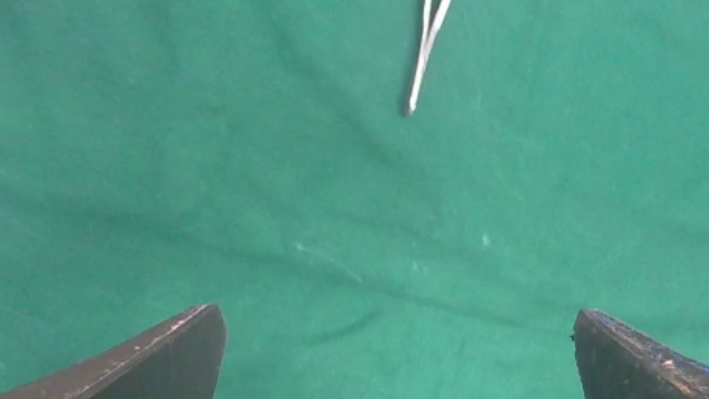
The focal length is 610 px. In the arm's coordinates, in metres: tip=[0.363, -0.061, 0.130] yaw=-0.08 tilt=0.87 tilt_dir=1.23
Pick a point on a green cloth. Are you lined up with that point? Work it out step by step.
Green cloth: pixel (655, 136)
Going straight down, the gripper lands at: (326, 281)
Gap right in the image ≈ 0.156 m
Gap up in the image ≈ 0.066 m
Image right, in the arm's axes = (cos(yaw), sin(yaw)) = (cos(-0.08), sin(-0.08)) = (0.997, -0.080)
Image up, in the arm's axes = (-sin(yaw), cos(yaw)) = (0.080, 0.997)
Move = gap right × image right + gap up × image up = 0.156 × (0.997, -0.080) + 0.066 × (0.080, 0.997) = (0.161, 0.053) m
Goal = tip + move = (0.363, -0.061) + (0.161, 0.053) = (0.524, -0.008) m
Length of the move = √(0.161² + 0.053²) = 0.169 m
Lined up (within 0.02 m)? 0.169 ≥ 0.02, so no
